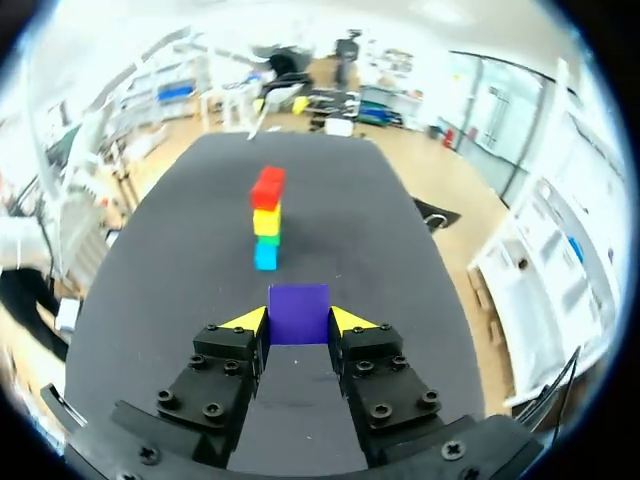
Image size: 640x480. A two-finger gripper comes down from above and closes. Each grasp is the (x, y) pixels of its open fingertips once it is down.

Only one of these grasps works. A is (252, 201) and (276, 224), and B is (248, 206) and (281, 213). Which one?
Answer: B

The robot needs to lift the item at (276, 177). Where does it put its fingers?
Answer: [[247, 203], [287, 207]]

